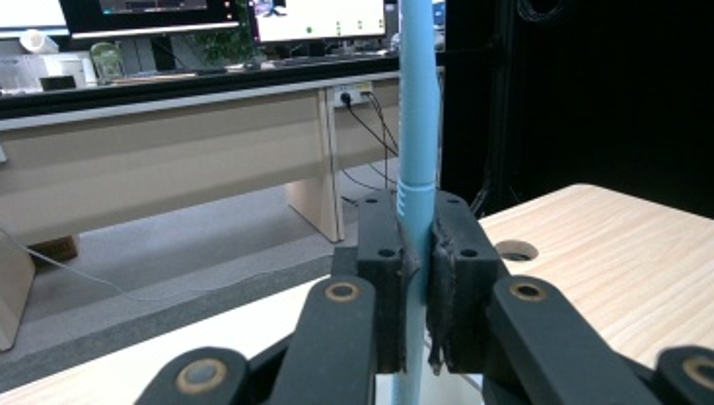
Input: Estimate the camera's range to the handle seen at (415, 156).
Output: 0.085 metres, roughly.
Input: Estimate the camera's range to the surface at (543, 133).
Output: 1.343 metres, roughly.
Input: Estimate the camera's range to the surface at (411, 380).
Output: 0.098 metres, roughly.
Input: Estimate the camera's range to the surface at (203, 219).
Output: 2.215 metres, roughly.
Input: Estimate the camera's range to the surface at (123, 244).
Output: 2.017 metres, roughly.
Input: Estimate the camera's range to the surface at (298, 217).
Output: 2.176 metres, roughly.
